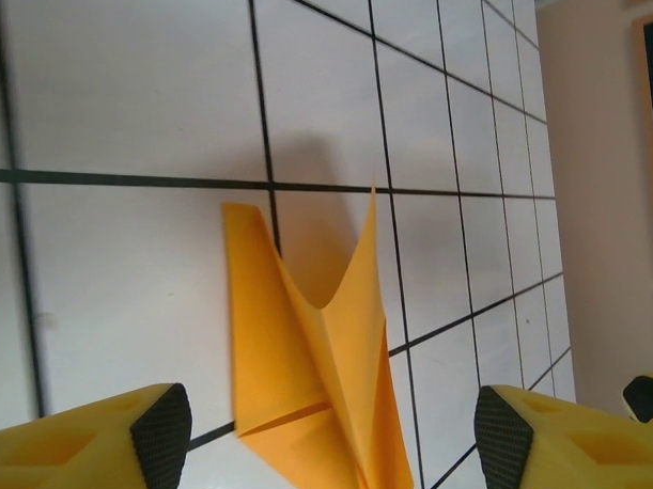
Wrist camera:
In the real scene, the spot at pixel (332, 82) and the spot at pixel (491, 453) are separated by 20.5 centimetres, point to point.
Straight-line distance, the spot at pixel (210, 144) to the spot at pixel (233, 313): 7.1 centimetres.
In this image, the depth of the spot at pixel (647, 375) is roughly 24.0 centimetres.
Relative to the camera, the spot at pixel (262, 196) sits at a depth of 19.3 centimetres.
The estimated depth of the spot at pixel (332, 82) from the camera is 23.7 centimetres.
